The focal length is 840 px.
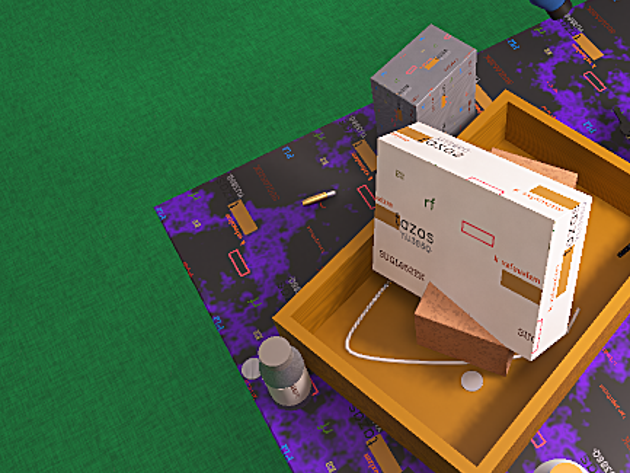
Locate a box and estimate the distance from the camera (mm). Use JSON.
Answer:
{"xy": [427, 85], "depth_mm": 859}

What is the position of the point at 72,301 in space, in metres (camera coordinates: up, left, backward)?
(-0.142, 0.521, -1.930)

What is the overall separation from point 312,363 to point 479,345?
0.562ft

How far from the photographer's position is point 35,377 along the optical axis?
1.846 m

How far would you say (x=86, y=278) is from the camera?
1957 mm

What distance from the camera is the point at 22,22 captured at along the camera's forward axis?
242.7 centimetres

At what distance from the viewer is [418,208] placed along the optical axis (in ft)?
2.648

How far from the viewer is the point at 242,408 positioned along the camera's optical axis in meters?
1.738

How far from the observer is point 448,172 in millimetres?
758

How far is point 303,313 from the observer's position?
0.862 metres

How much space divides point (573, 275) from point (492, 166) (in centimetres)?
12.7

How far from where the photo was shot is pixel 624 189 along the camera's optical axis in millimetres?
897

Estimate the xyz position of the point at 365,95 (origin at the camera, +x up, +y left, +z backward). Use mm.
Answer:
(358, -130, -2128)
